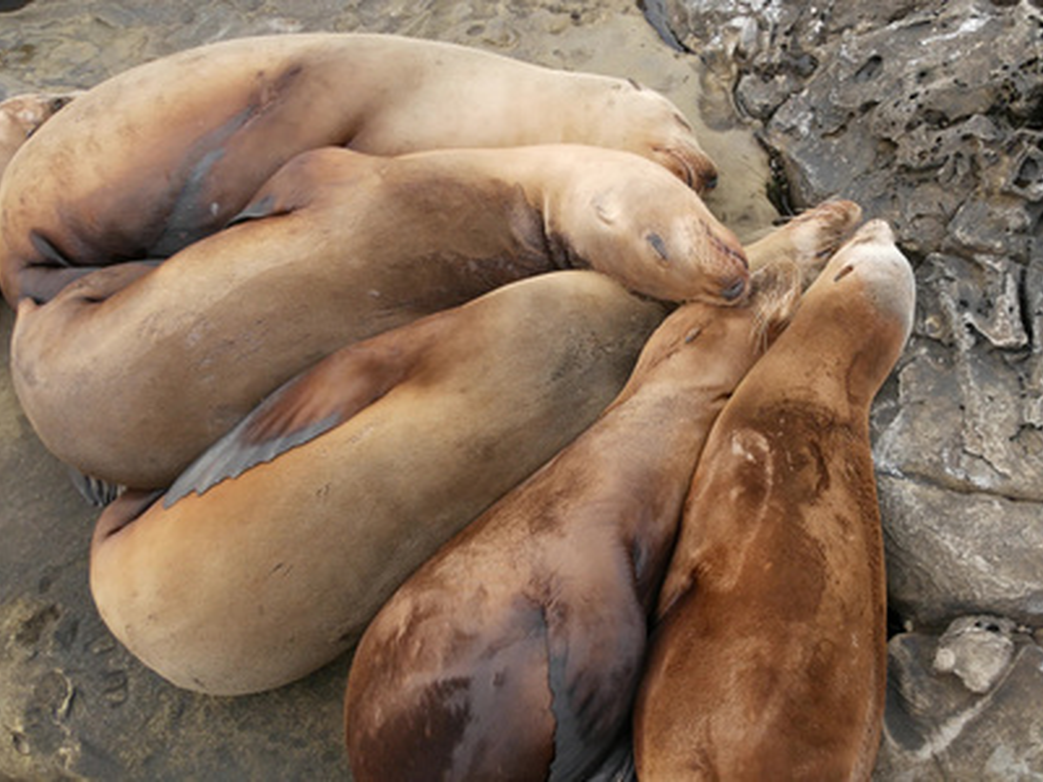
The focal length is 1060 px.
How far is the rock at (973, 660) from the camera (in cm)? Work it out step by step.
Edge pixels: (933, 655), (1014, 655)
Physical size ≈ 22.6 cm
Apparent size = 1014 − 933 = 81 px
Depth = focal length × physical size / apparent size = 1060 × 22.6 / 81 = 295.8 cm
